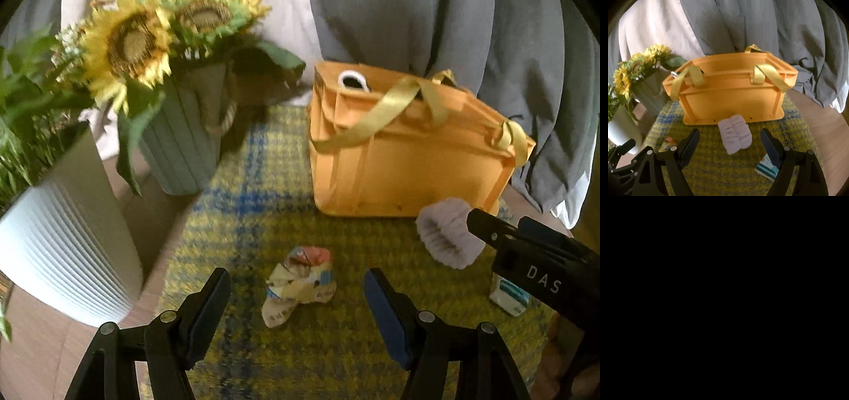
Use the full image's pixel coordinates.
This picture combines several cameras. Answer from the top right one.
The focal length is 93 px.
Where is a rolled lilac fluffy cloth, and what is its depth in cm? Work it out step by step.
Location: (735, 134)
Opposite edges: (721, 139), (749, 128)
Size in pixels = √((749 − 721)² + (139 − 128)²) = 30 px
Actual size ≈ 5.6 cm
Depth = focal length × actual size / size in pixels = 93 × 5.6 / 30 = 17.4 cm
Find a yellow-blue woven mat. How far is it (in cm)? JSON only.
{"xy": [713, 166], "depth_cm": 15.8}
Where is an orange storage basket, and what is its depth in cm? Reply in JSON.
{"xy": [731, 96], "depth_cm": 19.0}
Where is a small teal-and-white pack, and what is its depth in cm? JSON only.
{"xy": [767, 169], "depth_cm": 12.0}
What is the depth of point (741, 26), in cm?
23.9
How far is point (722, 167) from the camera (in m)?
0.155
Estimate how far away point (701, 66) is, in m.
0.301
